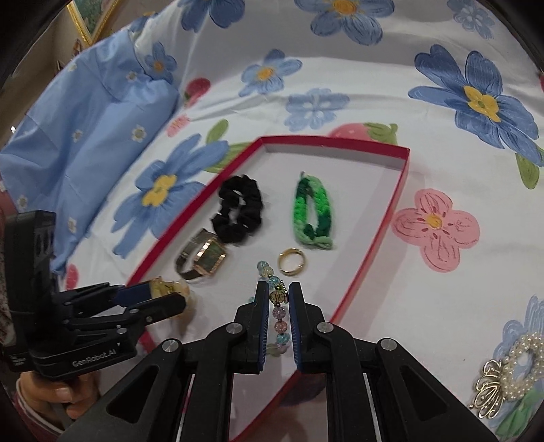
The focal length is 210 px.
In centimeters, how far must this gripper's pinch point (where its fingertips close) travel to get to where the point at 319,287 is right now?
3.7

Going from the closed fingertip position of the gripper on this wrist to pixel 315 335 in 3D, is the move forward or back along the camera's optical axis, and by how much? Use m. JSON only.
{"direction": "back", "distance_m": 0.057}

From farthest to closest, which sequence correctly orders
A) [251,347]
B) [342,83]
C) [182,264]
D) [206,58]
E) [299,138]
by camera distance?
[206,58], [342,83], [299,138], [182,264], [251,347]

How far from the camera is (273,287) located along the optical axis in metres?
0.136

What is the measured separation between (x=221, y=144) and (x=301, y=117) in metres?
0.143

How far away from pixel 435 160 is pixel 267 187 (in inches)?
7.83

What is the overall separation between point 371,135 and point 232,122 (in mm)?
268

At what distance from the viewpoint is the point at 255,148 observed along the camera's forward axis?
28.8 cm

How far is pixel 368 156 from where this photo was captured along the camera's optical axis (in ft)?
0.660

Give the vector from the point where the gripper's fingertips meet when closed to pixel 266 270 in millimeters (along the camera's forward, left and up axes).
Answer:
(30, 9, 8)

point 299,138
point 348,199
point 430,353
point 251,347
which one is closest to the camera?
point 251,347

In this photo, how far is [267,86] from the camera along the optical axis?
0.344 meters

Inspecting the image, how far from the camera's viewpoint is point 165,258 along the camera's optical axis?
0.230 meters

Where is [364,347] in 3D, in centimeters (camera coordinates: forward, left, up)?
(6.7, -3.4, -4.4)

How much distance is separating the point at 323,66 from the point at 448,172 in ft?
0.994

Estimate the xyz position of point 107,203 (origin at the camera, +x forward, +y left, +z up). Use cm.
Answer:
(41.2, 44.1, 7.9)

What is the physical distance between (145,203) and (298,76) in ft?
1.231

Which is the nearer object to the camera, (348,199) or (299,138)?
(348,199)

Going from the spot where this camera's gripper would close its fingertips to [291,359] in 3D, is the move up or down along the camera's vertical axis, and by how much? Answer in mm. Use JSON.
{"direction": "down", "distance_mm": 49}

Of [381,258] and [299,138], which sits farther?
[299,138]

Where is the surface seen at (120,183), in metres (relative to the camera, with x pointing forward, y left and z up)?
(0.434, 0.417, 0.133)

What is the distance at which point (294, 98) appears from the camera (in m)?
0.309

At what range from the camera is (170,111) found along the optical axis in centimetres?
50.3

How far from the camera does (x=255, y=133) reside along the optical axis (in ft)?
1.052

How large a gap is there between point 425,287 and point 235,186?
218mm

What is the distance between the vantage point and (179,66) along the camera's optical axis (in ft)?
1.357

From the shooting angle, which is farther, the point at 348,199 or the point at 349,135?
the point at 349,135
